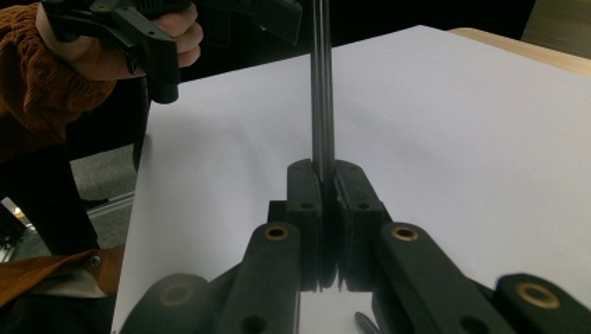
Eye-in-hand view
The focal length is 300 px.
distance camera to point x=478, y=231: 8.0 inches
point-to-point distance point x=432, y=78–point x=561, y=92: 5.2 inches
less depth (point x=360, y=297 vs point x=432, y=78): Point x=360, y=297
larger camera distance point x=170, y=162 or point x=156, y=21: Point x=170, y=162
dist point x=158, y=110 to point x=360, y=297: 14.9 inches
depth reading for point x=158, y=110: 17.0 inches
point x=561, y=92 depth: 12.7 inches
